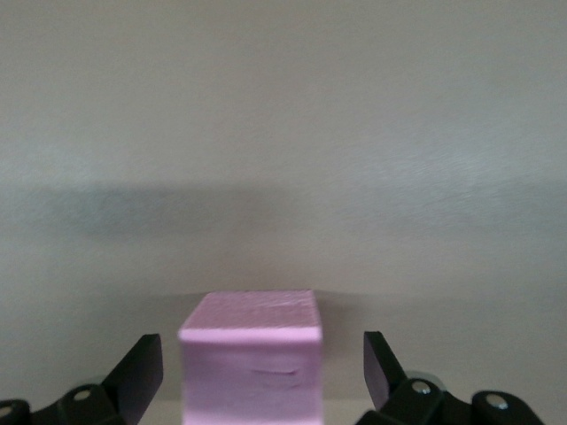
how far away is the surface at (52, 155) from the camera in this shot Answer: About 20 centimeters.
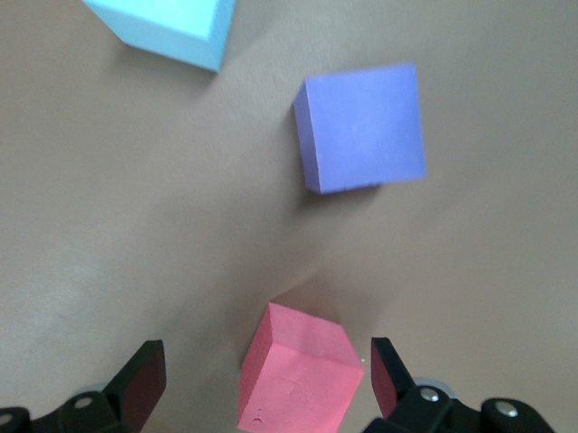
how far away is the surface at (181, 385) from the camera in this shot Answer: About 26 centimeters.
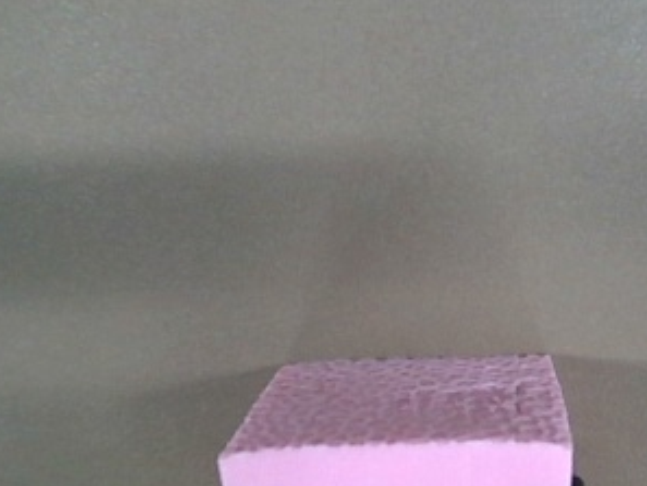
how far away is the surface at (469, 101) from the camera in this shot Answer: About 18 centimeters.
